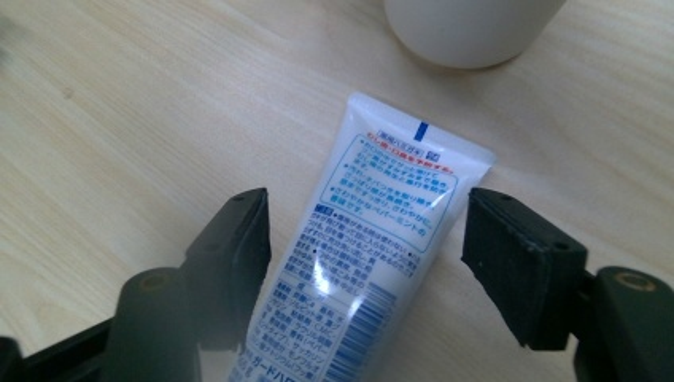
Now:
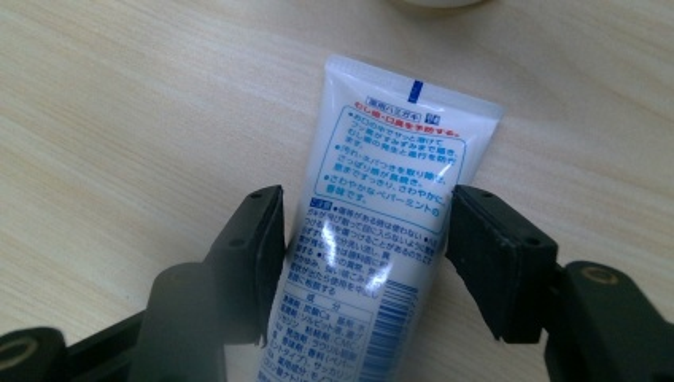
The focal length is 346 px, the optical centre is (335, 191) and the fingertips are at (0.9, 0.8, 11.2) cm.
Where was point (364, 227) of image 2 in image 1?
[357, 235]
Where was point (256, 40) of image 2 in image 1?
[295, 72]
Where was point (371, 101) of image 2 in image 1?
[382, 133]
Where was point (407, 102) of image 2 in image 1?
[413, 139]
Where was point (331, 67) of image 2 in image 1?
[353, 102]
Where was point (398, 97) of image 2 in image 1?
[405, 134]
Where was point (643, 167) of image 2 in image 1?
[617, 228]
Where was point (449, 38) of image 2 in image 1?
[456, 93]
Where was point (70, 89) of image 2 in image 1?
[134, 90]
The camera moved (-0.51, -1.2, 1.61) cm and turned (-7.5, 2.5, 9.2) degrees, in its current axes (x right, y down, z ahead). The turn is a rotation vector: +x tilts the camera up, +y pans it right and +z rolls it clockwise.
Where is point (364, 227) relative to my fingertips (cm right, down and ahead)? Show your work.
In image 1: (357, 235)
Lens distortion: small
Without the rotation = (357, 235) rotated by (7.5, -2.5, -9.2) degrees = (345, 187)
Parallax in y = 187 − 227 = -40 px
Pixels from centre = 187 − 191 = -4 px
Depth = (focal length × move down − pixels from centre × move ahead) / parallax = (346 × (-1.2) − (-4) × 1.61) / (-40) = (-415.2 − (-6.44)) / (-40) = -408.76 / (-40) = 10.2 cm
Right of the camera = (x − centre x) × depth / focal length = (364 − 335) × 10.2 / 346 = 0.9 cm
Down from the camera = (y − centre y) × depth / focal length = (227 − 191) × 10.2 / 346 = 1.1 cm
Offset = (right, down, depth) − fingertips = (0.9, 1.1, 10.2) − (0.9, 0.8, 11.2) = (0.0, 0.3, -1.0) cm
Between the fingers? yes
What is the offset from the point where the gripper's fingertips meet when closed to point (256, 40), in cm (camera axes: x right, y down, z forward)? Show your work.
In image 1: (295, 72)
Lens distortion: small
Without the rotation = (295, 72) rotated by (7.5, -2.5, -9.2) degrees = (253, 28)
Parallax in y = 28 − 40 = -12 px
Pixels from centre = 28 − 191 = -163 px
Depth = (focal length × move down − pixels from centre × move ahead) / parallax = (346 × (-1.2) − (-163) × 1.61) / (-12) = (-415.2 − (-262.43)) / (-12) = -152.77 / (-12) = 12.7 cm
Right of the camera = (x − centre x) × depth / focal length = (256 − 335) × 12.7 / 346 = -2.9 cm
Down from the camera = (y − centre y) × depth / focal length = (40 − 191) × 12.7 / 346 = -5.5 cm
Offset = (right, down, depth) − fingertips = (-2.9, -5.5, 12.7) − (0.9, 0.8, 11.2) = (-3.8, -6.3, 1.5) cm
Between the fingers? no
